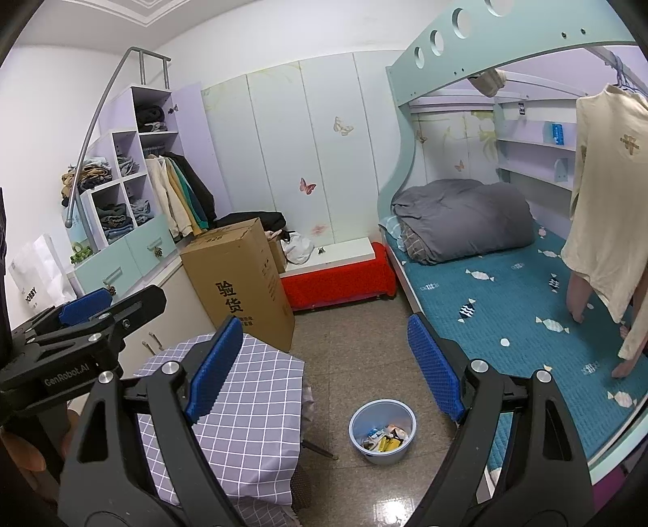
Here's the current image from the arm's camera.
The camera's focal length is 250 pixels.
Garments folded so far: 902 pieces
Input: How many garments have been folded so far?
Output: 902 pieces
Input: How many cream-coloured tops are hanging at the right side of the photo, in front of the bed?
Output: One
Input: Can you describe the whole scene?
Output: This is a bedroom with a bed on the right and an open wardrobe of folded and hanging clothes on the left. A cardboard box, a checked cloth and a small bin stand around the tiled floor. Black gripper arms with blue pads reach in from the bottom of the view.
Input: What distance separates the spot at <251, 405> from the camera? I need it in m. No need to be exact.
Output: About 0.5 m
Input: Is the spot at pixel <339, 283> less than 1 m away from where the picture was taken? Answer yes or no.
Output: No
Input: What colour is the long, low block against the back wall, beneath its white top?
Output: Red
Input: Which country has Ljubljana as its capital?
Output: Slovenia
Input: Which is the more distant of the bed at <506, 308> and the spot at pixel <237, 217>?
Output: The spot at pixel <237, 217>
